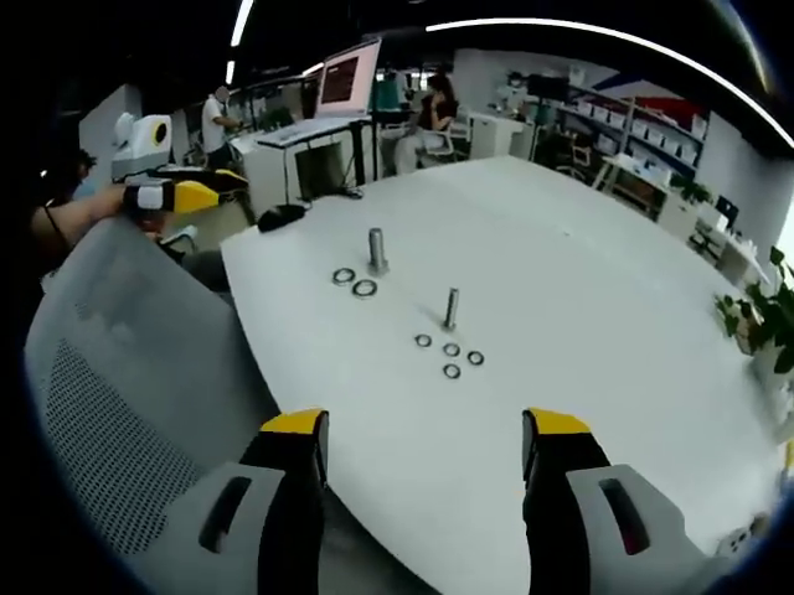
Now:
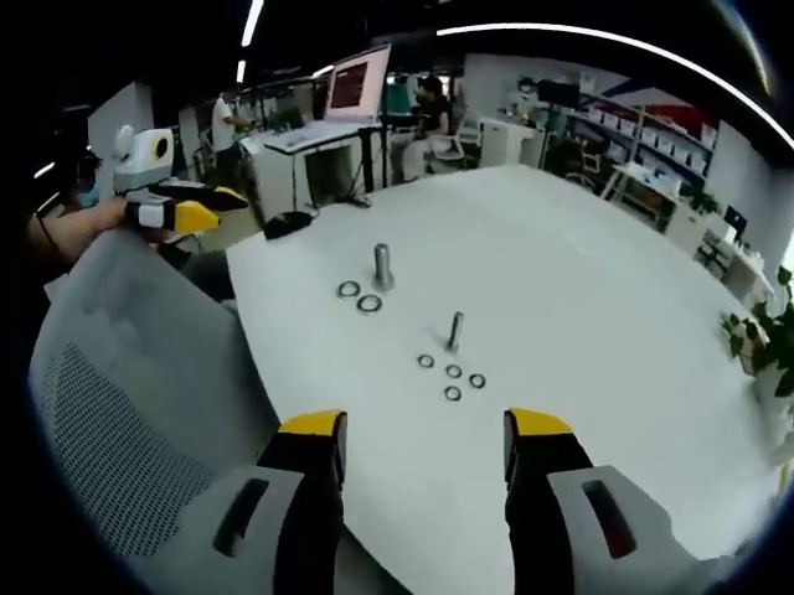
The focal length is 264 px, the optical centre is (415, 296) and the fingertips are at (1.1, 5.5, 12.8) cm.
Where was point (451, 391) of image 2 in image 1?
[450, 369]
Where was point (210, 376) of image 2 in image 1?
[208, 367]
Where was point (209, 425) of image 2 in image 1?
[207, 418]
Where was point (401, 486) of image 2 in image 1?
[400, 471]
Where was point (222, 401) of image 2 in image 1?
[220, 394]
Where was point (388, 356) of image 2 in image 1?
[384, 339]
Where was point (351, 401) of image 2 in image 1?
[345, 387]
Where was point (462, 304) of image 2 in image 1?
[456, 282]
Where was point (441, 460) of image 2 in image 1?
[441, 440]
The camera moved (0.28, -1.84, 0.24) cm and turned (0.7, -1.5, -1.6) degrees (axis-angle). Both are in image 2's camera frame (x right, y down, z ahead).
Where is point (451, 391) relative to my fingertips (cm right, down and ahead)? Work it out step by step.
Same point in image 1: (450, 369)
Lens distortion: too large to triangulate
Estimated depth ≈ 26.6 cm
Right of the camera ≈ 3.8 cm
Down from the camera ≈ 10.2 cm
Offset = (right, down, depth) − fingertips = (3.8, 10.2, 26.6) − (1.1, 5.5, 12.8) = (2.7, 4.7, 13.8) cm
Is that point where the fingertips would close? no
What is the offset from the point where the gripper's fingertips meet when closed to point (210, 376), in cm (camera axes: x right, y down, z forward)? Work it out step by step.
Same point in image 1: (208, 367)
Lens distortion: too large to triangulate
Estimated depth ≈ 21.7 cm
Right of the camera ≈ -22.9 cm
Down from the camera ≈ 8.9 cm
Offset = (right, down, depth) − fingertips = (-22.9, 8.9, 21.7) − (1.1, 5.5, 12.8) = (-24.0, 3.4, 8.9) cm
Is that point where the fingertips would close? no
